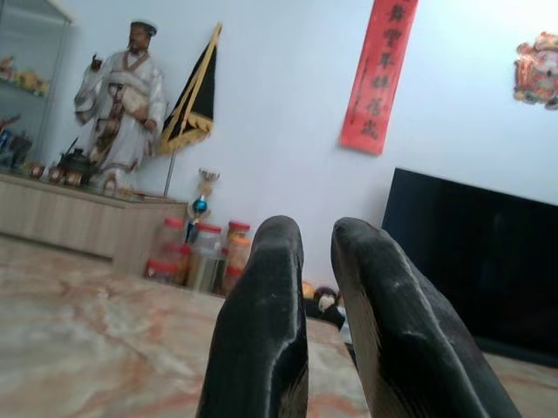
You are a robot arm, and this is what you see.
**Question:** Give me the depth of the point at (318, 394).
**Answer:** ~50.9 cm.

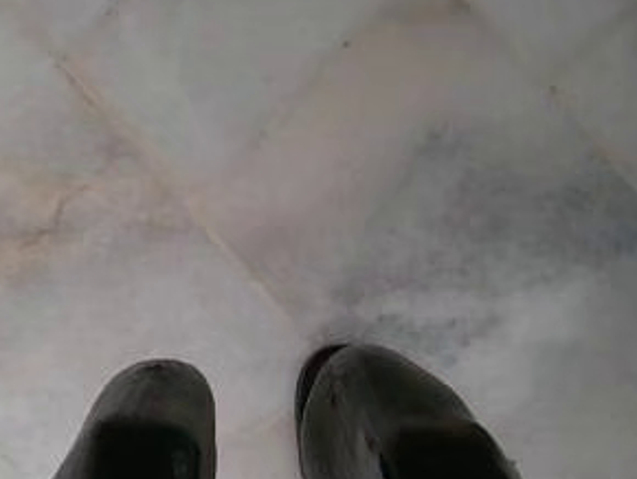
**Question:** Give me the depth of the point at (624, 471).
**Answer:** ~67.0 cm.

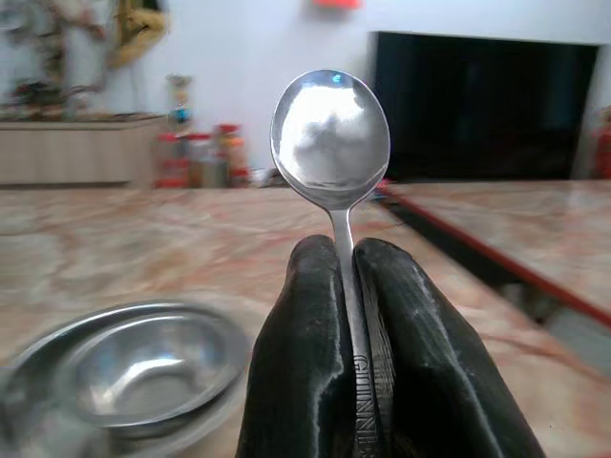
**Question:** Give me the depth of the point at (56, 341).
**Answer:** ~27.3 cm.

